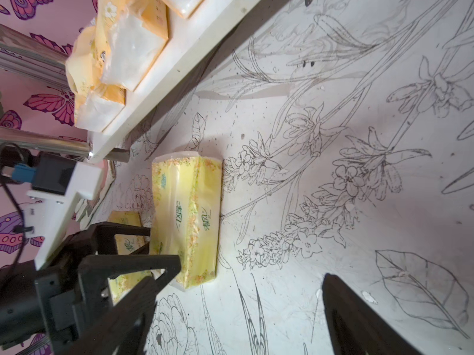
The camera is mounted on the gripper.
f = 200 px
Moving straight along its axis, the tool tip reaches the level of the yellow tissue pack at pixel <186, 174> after 5.0 inches.
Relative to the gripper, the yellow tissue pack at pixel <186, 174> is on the left.
